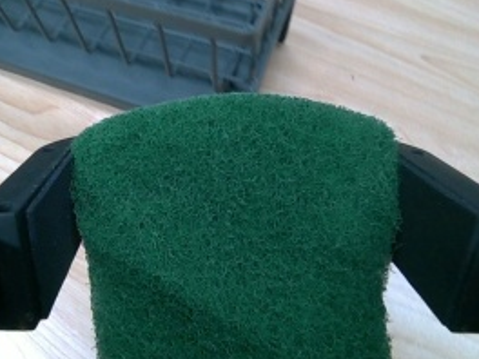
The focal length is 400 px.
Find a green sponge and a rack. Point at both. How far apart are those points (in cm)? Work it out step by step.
Green sponge: pixel (234, 185), depth ≈ 7.9 cm
Rack: pixel (49, 8), depth ≈ 27.5 cm
Offset in the image plane ≈ 15.2 cm
Depth offset = 27.5 - 7.9 = 19.6 cm
Straight-line distance = sqrt(offset in the image plane^2 + depth offset^2) = sqrt(15.2^2 + 19.6^2) = 24.8 cm
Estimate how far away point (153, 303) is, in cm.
7.8
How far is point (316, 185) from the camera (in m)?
0.079
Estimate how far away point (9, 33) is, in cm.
28.1
